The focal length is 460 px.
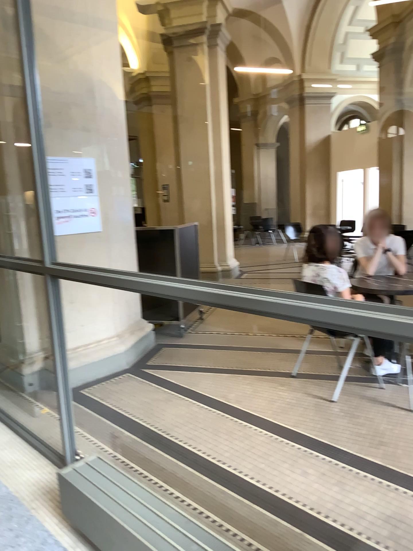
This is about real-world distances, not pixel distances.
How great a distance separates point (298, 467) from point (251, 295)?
1.52 meters

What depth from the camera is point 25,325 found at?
3.71 metres

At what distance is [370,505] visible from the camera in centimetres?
214

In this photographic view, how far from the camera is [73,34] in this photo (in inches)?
141

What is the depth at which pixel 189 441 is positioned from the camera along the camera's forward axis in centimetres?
279

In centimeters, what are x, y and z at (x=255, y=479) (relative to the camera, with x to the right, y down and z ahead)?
(25, 107, 238)

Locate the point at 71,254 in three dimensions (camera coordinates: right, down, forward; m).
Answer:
(-1.11, -0.16, 3.71)

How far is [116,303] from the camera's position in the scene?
13.6 feet

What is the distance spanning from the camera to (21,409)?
10.8ft

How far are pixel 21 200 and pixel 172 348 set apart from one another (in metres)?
1.95

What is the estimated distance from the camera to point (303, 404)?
10.4 ft

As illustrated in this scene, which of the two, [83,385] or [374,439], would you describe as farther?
[83,385]

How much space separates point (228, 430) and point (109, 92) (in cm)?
302

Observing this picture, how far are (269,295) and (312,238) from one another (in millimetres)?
2008

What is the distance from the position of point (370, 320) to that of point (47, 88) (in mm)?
3205

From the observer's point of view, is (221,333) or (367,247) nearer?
(367,247)

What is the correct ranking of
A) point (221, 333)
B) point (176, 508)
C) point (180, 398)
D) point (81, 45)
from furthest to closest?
point (221, 333)
point (81, 45)
point (180, 398)
point (176, 508)

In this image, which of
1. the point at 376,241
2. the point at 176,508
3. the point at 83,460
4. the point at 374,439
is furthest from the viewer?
the point at 376,241

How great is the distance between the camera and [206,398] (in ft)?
11.0

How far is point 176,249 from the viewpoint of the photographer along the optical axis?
4.87 m

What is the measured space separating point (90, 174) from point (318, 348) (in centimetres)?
259

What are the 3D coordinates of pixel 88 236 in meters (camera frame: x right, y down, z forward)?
(-0.99, -0.31, 3.81)
